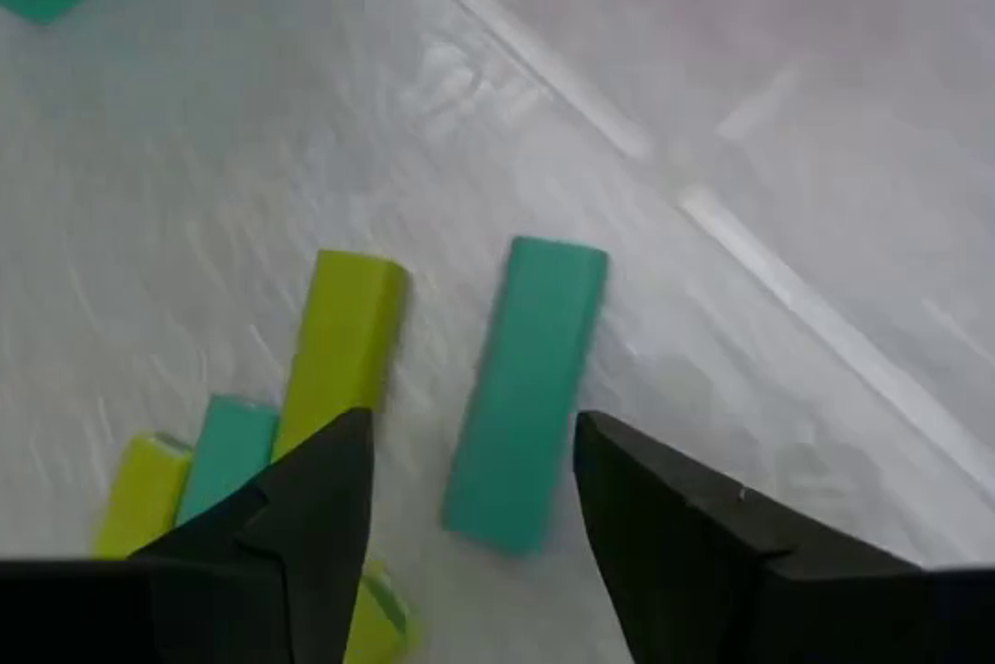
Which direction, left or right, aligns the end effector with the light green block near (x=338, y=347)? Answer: left
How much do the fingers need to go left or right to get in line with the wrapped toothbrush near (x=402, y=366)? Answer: wrapped toothbrush not found
